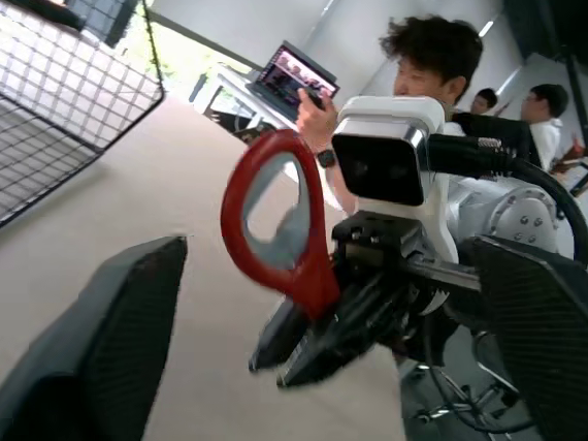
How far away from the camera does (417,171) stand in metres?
0.17

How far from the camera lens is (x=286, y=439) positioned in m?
0.21

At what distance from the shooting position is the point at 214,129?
624mm

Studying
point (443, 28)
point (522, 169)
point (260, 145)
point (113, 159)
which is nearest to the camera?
point (260, 145)

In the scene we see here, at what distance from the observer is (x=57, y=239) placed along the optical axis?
0.23m

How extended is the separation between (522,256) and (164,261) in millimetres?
73

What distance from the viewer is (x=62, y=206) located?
254mm

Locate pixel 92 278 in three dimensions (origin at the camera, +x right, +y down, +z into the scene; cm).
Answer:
(-3.6, 1.0, 7.3)

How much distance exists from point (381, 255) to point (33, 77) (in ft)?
1.19

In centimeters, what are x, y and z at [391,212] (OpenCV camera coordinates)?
(4.8, -0.4, 20.4)

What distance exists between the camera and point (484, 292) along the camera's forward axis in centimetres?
9.3

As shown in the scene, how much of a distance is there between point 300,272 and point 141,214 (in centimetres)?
20.6

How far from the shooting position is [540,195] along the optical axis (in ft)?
0.81

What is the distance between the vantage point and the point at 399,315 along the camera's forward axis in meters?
0.18

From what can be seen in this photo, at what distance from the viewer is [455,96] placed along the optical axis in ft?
3.07

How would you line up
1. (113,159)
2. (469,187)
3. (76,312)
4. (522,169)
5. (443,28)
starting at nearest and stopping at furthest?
(76,312) < (522,169) < (469,187) < (113,159) < (443,28)

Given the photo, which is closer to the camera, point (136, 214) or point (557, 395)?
point (557, 395)

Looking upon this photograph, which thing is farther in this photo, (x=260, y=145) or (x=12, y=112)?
(x=12, y=112)

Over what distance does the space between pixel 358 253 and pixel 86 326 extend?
14.5 cm

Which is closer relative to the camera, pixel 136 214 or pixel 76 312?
pixel 76 312

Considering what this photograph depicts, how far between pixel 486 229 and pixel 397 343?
0.325ft

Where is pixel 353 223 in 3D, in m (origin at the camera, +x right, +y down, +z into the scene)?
(0.029, 0.001, 0.201)
